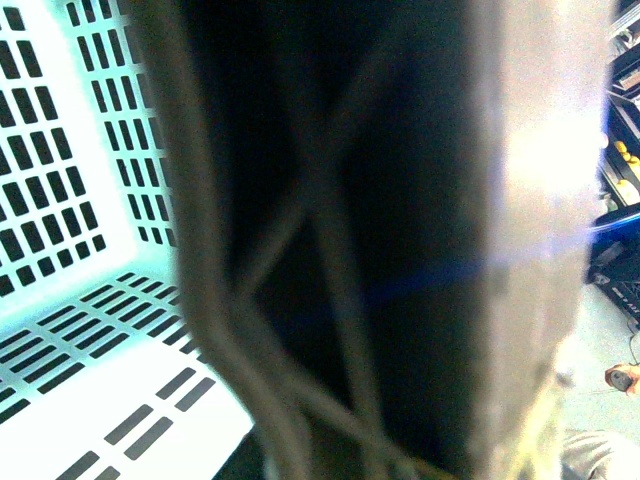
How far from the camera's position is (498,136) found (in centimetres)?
9.0

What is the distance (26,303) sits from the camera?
0.857 feet

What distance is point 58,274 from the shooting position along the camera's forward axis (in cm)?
27.9

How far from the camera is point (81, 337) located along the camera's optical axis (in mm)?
250

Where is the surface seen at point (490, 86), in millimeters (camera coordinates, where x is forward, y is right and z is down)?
(86, 37, -34)

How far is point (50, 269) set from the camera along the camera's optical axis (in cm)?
27.7

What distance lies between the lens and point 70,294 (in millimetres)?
280

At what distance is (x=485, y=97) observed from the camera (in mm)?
86

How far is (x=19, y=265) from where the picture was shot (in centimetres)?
26.7

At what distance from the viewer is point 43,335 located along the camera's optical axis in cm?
24.3

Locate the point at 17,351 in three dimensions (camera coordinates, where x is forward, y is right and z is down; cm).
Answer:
(23.1, -17.7, 6.2)
